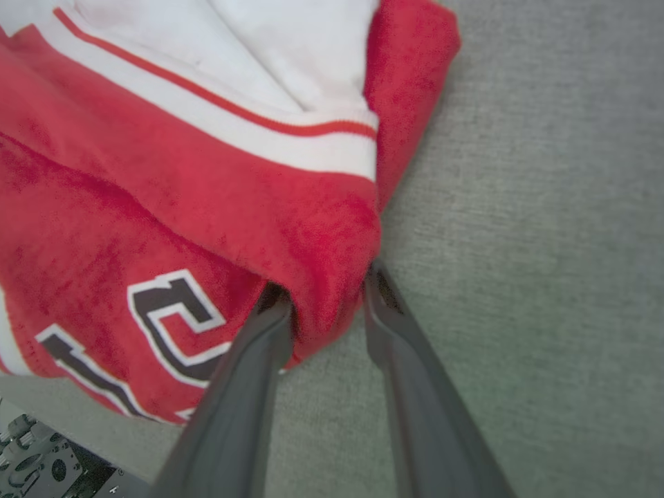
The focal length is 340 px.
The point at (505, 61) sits 10.5 cm from the camera.
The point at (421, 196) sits 11.0 cm from the camera.
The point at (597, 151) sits 9.6 cm from the camera.
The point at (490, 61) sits 10.6 cm from the camera.
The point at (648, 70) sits 9.2 cm from the camera.
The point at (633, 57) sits 9.3 cm from the camera.
